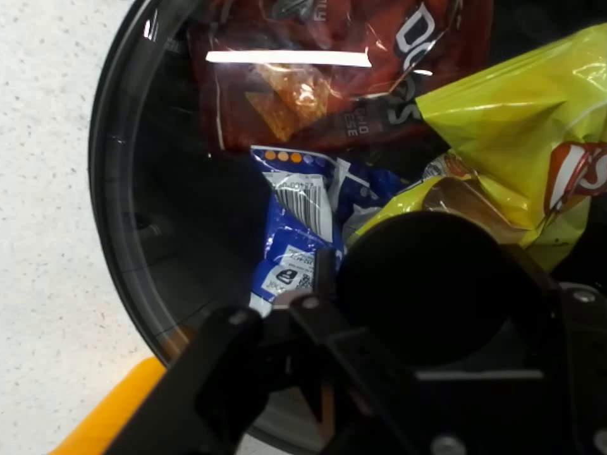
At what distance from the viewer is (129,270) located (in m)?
0.245

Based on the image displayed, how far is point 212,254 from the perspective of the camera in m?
0.286

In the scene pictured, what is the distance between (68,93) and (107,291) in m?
0.128

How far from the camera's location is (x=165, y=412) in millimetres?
86

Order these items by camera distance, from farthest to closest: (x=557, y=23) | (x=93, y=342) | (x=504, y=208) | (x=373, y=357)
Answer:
(x=93, y=342)
(x=557, y=23)
(x=504, y=208)
(x=373, y=357)

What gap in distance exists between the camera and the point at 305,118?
0.231 metres

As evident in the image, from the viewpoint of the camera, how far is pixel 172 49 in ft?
0.727

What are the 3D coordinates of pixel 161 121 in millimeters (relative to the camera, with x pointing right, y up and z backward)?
(-74, 55, -246)

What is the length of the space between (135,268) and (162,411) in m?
0.173

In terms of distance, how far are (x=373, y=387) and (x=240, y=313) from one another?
0.148 ft

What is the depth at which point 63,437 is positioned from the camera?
1.205 ft

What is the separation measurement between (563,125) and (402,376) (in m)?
0.135

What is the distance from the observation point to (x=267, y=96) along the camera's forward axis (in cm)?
23.0

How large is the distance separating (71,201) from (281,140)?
14.9cm

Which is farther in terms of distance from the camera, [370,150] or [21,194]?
[21,194]

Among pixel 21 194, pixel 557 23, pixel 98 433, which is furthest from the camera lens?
pixel 21 194

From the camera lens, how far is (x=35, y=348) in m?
0.341

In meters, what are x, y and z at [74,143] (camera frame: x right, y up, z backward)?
(-0.137, 0.050, -0.286)

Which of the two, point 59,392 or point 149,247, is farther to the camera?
point 59,392

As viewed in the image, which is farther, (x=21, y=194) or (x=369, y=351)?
(x=21, y=194)

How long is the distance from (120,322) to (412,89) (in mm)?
246

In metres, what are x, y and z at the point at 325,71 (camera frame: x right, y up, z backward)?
(0.011, 0.075, -0.222)

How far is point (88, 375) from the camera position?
0.344 m
